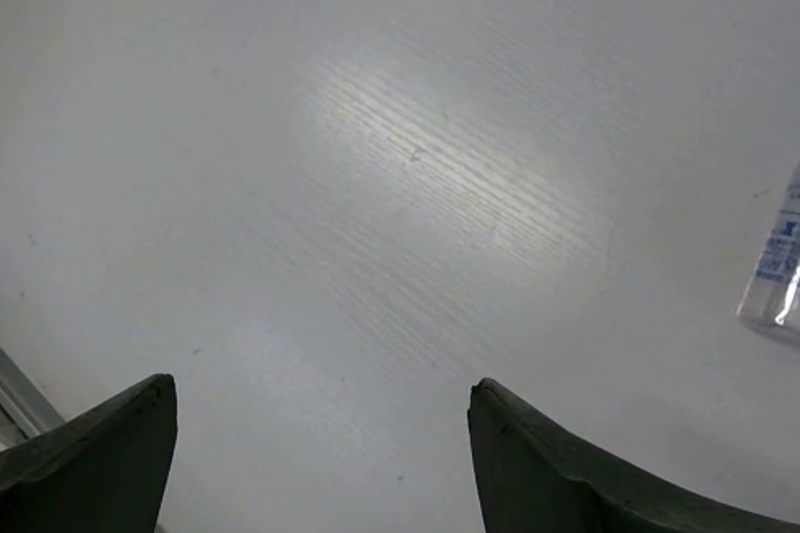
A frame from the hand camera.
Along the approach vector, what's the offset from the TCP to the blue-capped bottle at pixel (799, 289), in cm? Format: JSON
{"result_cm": 8.1}
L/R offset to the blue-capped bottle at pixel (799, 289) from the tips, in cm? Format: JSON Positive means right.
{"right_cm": 17.7}
